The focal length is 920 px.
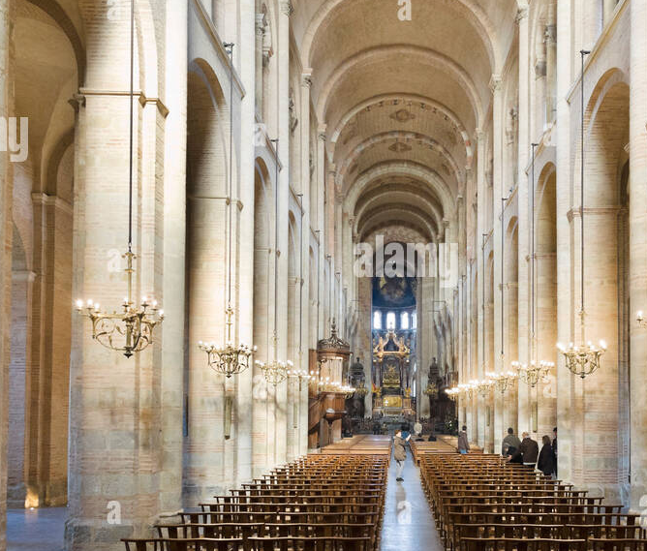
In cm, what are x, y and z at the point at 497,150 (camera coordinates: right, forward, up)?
(650, 3405, 466)

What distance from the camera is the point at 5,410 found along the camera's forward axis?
8040 mm

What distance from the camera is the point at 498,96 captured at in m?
33.4

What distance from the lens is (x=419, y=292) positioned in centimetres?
6787

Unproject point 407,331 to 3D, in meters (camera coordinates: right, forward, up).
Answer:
(6.90, 75.01, -4.62)

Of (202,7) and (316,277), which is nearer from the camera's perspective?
(202,7)

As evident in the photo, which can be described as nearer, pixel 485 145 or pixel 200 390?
pixel 200 390

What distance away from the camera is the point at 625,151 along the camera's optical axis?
1956cm

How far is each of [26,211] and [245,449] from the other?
7.06m

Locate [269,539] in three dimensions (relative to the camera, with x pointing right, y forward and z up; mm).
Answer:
(-520, 9000, -2589)

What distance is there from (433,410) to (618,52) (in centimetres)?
3870

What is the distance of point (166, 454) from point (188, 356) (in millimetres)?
4046

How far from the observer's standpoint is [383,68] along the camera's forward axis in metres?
42.5

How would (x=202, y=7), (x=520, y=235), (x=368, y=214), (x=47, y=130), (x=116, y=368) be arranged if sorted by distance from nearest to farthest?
(x=116, y=368)
(x=202, y=7)
(x=47, y=130)
(x=520, y=235)
(x=368, y=214)

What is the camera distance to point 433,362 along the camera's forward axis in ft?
194

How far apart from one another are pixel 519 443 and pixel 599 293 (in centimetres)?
668

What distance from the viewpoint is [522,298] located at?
26.5 metres

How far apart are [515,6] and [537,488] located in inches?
746

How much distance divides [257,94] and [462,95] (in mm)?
21443

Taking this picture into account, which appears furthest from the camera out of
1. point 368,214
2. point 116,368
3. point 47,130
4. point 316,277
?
point 368,214

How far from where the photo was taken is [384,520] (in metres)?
16.7

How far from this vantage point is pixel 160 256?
45.5 ft

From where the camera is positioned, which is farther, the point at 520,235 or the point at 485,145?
the point at 485,145
